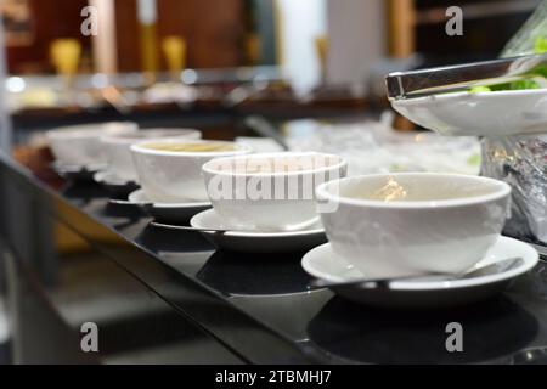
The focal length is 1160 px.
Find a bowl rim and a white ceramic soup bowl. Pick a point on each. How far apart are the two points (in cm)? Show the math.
Bowl rim: pixel (429, 203), depth ≈ 73.3 cm
White ceramic soup bowl: pixel (413, 221), depth ≈ 73.4 cm
Difference across the image ≈ 1.5 cm
Depth difference = 73.4 − 73.3 = 0.1 cm
Straight-line distance = √(difference across the image² + depth difference²) = √(1.5² + 0.1²) = 1.5 cm
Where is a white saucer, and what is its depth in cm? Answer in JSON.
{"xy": [423, 288], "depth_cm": 72.2}
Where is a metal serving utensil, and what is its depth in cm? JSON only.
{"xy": [429, 277], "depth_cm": 76.2}
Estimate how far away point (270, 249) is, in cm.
88.3
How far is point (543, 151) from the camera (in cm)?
92.2
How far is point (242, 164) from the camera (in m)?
0.949
